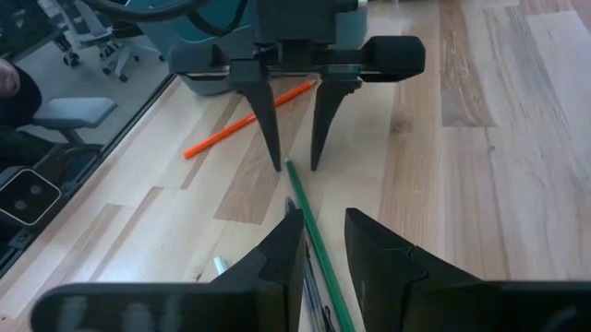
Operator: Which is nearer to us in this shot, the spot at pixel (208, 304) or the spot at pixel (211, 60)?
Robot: The spot at pixel (208, 304).
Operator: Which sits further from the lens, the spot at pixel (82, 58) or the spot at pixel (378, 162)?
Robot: The spot at pixel (82, 58).
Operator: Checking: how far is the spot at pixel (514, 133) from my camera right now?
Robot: About 9.3 in.
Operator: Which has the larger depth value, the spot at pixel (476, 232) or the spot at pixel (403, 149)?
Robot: The spot at pixel (403, 149).
